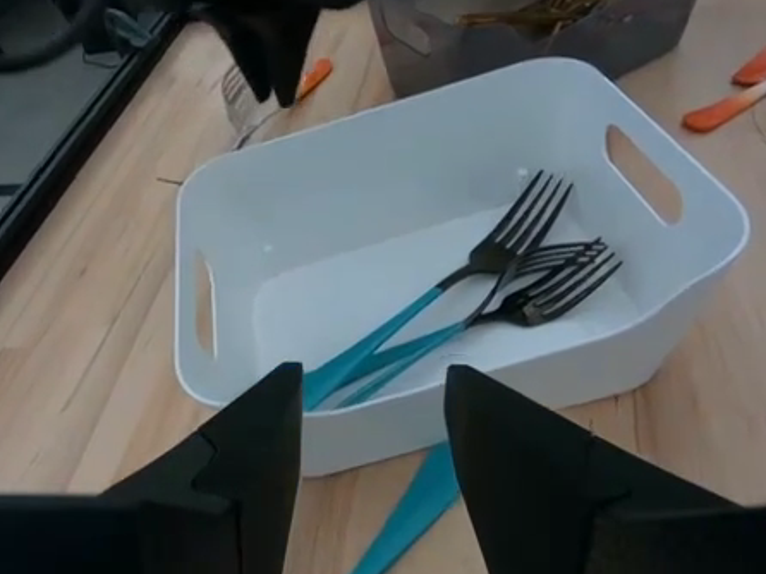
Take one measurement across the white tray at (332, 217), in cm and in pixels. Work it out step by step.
Real size ~ 19.4 cm
Edge pixels: (175, 341), (720, 185)
Size in pixels = sqrt((720 - 175)**2 + (341 - 185)**2) = 567 px
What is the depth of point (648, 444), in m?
0.215
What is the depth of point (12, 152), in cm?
229.2
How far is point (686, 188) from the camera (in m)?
0.197
